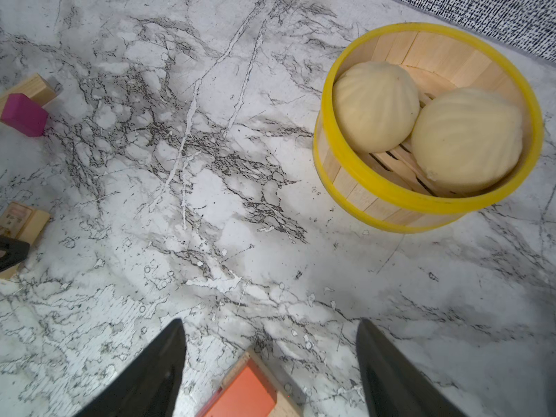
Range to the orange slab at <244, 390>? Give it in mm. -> about 160 mm
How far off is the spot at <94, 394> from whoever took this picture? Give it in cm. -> about 18.5 cm
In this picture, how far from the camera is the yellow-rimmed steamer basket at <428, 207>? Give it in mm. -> about 162 mm
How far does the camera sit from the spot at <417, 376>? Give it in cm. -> about 6.7 cm
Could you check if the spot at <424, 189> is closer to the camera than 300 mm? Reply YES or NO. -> YES
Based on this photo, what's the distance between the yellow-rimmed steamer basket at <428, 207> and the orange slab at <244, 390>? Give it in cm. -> about 17.0 cm
